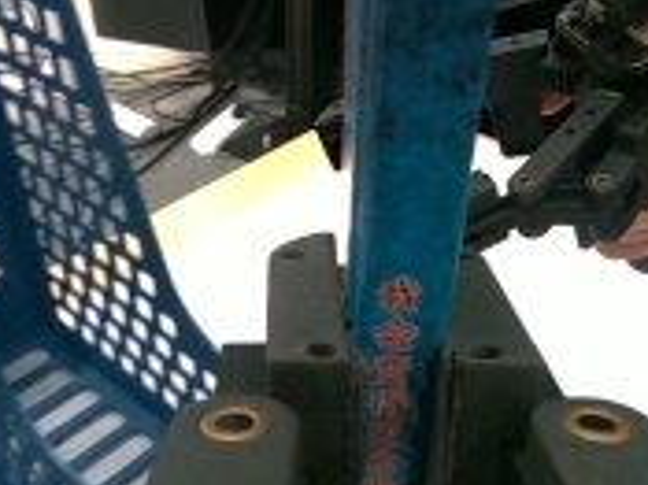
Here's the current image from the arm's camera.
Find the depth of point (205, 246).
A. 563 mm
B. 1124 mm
A
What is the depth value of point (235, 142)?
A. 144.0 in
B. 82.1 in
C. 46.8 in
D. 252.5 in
B
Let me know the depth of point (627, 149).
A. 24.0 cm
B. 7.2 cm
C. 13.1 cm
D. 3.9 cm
A
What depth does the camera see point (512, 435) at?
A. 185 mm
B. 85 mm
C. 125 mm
B
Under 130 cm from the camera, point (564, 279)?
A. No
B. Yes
B
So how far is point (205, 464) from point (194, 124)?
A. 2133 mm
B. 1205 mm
A
